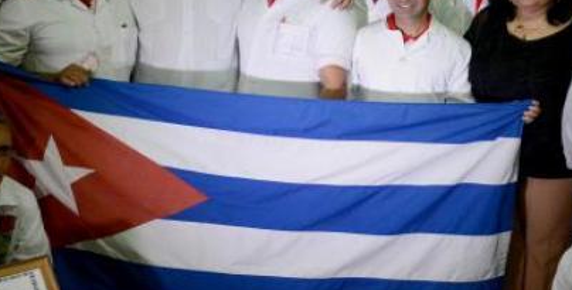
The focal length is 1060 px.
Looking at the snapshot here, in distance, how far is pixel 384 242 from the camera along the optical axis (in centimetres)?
395

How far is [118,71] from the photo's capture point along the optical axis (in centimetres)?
425

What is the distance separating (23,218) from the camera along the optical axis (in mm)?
3679

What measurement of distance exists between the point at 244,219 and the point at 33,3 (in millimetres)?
1190

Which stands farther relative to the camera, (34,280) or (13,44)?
(13,44)

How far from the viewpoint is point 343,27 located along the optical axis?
415 centimetres

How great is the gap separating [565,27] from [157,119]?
1554 millimetres

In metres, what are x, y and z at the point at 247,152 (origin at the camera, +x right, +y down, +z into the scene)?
(-0.15, 0.03, 3.98)

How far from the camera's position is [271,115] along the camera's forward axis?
396cm

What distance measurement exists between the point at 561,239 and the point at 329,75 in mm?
1072

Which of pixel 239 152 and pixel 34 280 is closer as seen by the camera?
pixel 34 280

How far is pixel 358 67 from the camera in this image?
412 cm

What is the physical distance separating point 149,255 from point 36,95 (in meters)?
0.75

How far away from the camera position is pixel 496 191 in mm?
3918

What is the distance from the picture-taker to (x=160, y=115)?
3999 millimetres

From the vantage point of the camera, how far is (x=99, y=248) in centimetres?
407

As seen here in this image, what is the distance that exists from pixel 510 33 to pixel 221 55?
1155 millimetres

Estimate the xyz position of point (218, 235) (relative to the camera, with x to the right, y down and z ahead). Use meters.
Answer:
(-0.25, 0.34, 4.00)

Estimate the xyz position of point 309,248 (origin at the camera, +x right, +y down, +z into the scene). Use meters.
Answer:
(0.09, 0.39, 3.98)

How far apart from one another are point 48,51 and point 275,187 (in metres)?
1.05

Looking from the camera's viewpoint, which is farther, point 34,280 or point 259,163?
point 259,163
